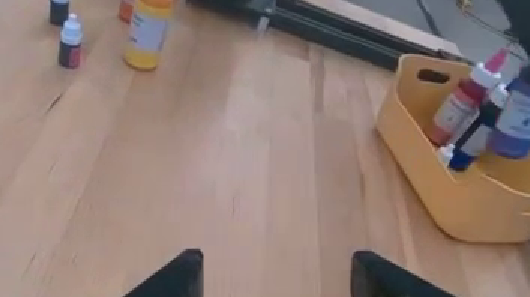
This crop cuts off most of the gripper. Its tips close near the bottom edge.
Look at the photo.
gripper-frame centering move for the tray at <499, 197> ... right by 20.7 cm / down by 7.9 cm
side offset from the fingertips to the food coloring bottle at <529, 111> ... right by 23.0 cm
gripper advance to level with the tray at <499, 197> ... 27.1 cm
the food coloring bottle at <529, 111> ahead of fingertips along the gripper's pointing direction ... 29.1 cm
